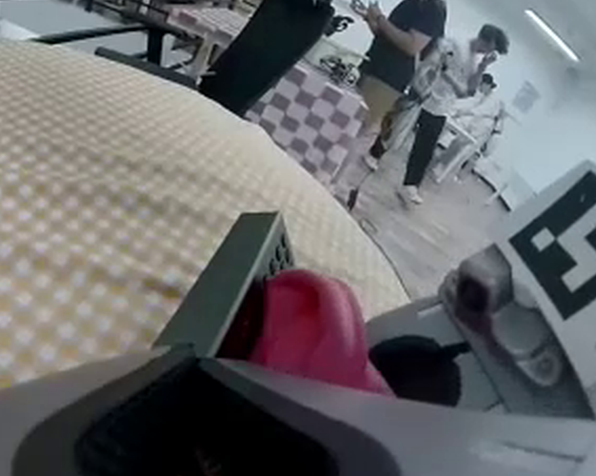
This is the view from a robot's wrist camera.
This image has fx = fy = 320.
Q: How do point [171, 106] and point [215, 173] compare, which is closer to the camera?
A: point [215, 173]
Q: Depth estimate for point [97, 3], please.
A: 2661 mm
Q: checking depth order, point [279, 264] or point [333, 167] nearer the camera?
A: point [279, 264]
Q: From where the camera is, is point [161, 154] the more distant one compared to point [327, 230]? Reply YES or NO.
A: NO
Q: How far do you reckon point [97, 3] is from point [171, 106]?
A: 4007 mm
